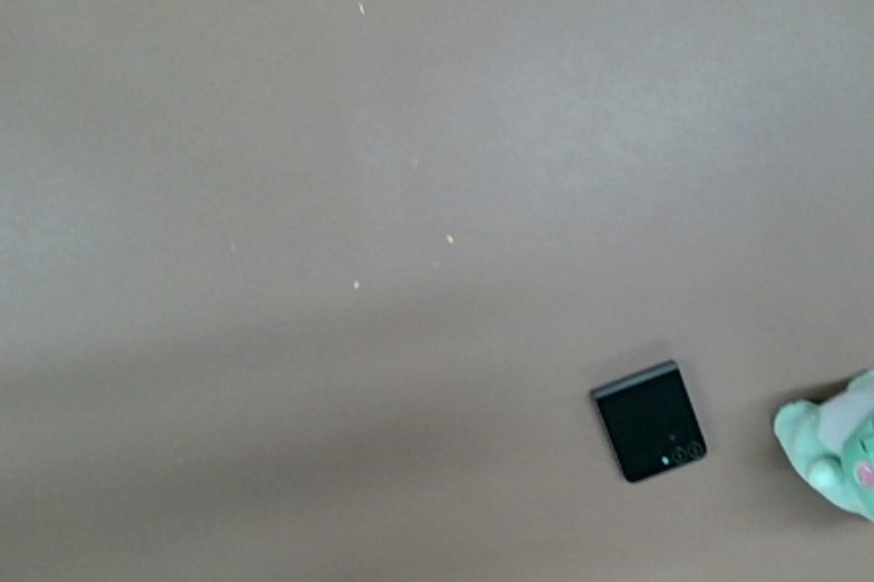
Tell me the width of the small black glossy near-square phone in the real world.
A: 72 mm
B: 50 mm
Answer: A: 72 mm
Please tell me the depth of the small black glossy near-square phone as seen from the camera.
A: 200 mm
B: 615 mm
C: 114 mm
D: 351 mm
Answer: B: 615 mm
